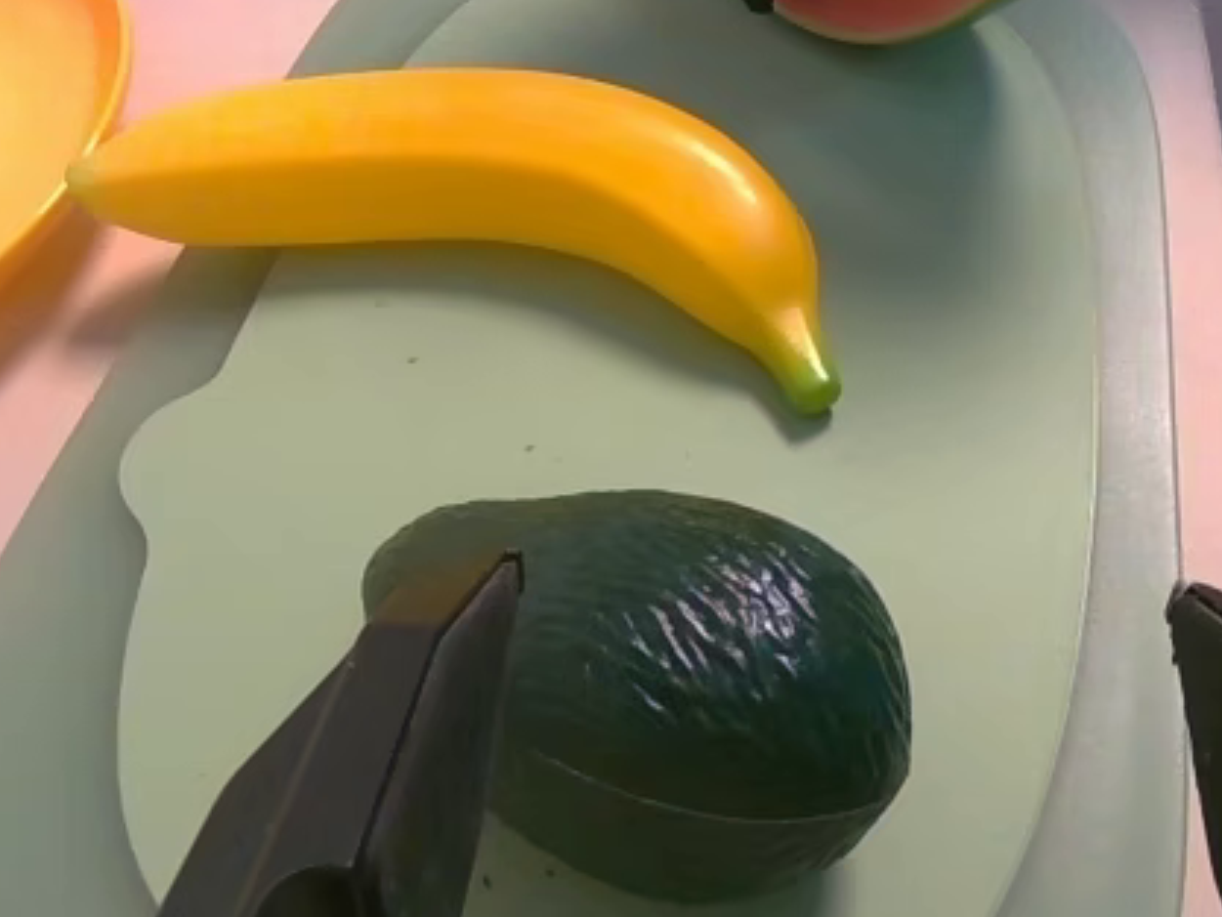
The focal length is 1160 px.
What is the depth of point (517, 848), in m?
0.20
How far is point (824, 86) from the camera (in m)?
0.30
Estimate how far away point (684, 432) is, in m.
0.24
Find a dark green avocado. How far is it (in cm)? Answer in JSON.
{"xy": [707, 719], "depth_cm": 15.3}
